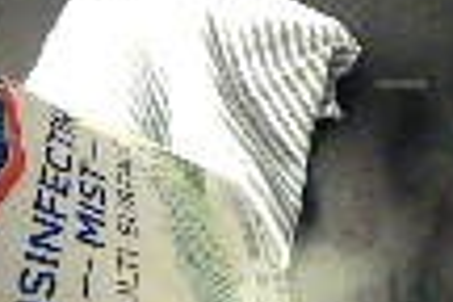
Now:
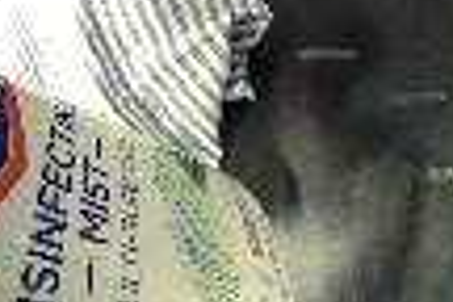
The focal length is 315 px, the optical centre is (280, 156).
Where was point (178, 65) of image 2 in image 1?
[284, 83]
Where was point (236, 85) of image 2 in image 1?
[329, 105]
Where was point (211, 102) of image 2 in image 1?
[308, 119]
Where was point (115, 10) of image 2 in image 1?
[228, 33]
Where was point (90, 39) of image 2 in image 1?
[206, 56]
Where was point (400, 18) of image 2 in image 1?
out of view
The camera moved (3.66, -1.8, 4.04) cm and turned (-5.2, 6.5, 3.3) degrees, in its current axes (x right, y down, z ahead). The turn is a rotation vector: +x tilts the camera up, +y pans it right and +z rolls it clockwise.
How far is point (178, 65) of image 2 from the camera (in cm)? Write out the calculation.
Match in image 1: (284, 83)
Lens distortion: too large to triangulate
Depth by eye ≈ 20.4 cm
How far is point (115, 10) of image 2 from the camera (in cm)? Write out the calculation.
Match in image 1: (228, 33)
Lens distortion: too large to triangulate
Depth by eye ≈ 18.5 cm
